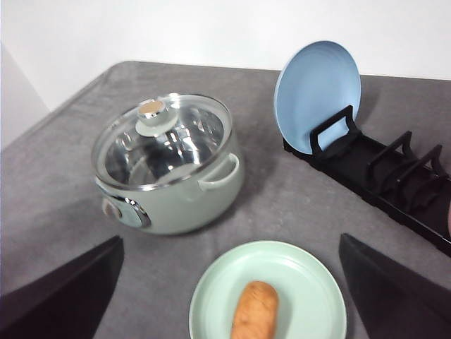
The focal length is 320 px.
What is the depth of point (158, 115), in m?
0.485
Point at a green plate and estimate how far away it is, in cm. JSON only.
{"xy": [312, 311], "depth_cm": 41.7}
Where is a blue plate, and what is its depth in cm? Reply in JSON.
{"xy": [318, 82], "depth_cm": 59.2}
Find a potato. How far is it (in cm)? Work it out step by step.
Location: (256, 313)
Endpoints: (236, 309), (276, 313)
Span in the image = √((276 − 236)² + (313 − 309)²) = 40 px
Actual span ≈ 4.9 cm
Distance = focal length × actual span / span in the image = 320 × 4.9 / 40 = 39.2 cm
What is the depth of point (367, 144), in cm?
60.6
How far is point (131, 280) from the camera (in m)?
0.504
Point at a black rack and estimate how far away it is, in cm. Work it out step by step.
Location: (379, 167)
Endpoints: (365, 200), (409, 132)
Span in the image = √((409 − 365)² + (200 − 132)²) = 81 px
Actual span ≈ 12.9 cm
Distance = focal length × actual span / span in the image = 320 × 12.9 / 81 = 51.0 cm
